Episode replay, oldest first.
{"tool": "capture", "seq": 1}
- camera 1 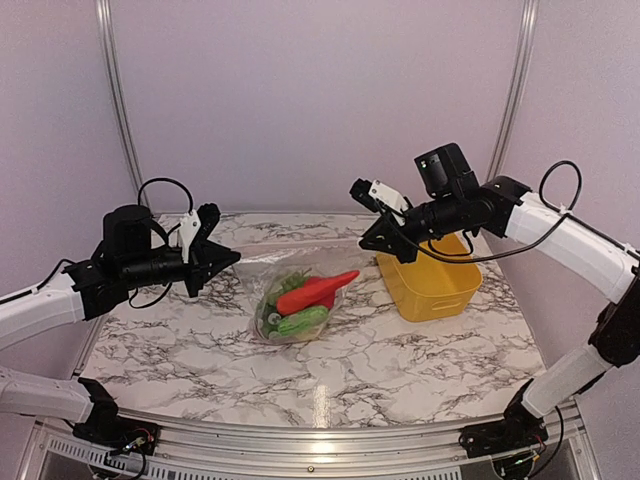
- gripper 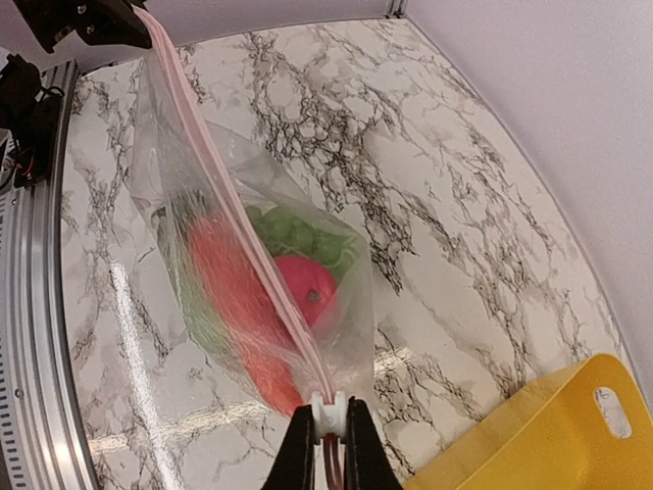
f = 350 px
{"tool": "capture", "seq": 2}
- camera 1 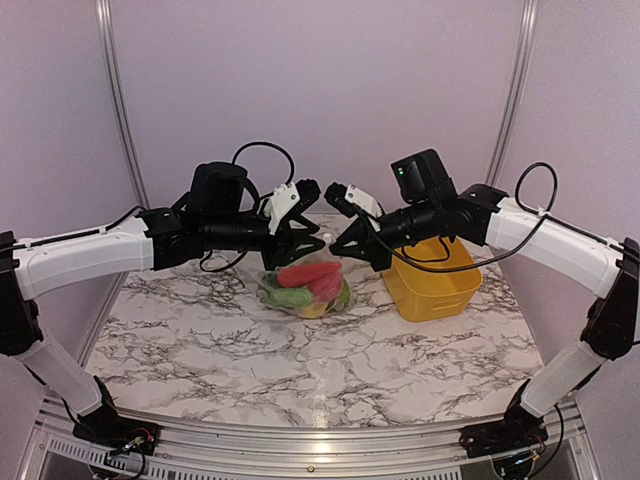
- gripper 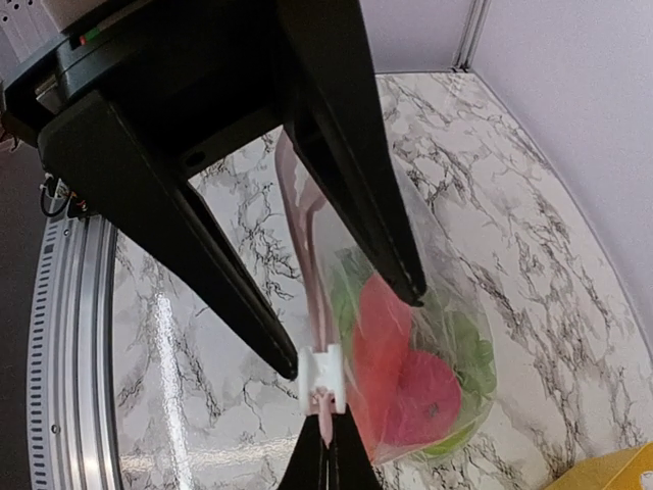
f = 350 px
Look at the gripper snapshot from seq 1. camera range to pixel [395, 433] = 12.7 inches
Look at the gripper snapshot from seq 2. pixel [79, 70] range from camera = 2.3 inches
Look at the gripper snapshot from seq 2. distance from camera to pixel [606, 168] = 16.7 inches
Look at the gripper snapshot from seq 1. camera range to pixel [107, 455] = 10.9 inches
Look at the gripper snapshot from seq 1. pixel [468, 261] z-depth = 16.3 inches
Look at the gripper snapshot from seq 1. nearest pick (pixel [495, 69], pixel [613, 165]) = Pixel [613, 165]
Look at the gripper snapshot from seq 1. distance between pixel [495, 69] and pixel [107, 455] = 31.6 inches
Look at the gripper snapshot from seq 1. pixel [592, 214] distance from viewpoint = 17.0 inches
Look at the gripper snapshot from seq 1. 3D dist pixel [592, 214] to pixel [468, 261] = 9.7 inches
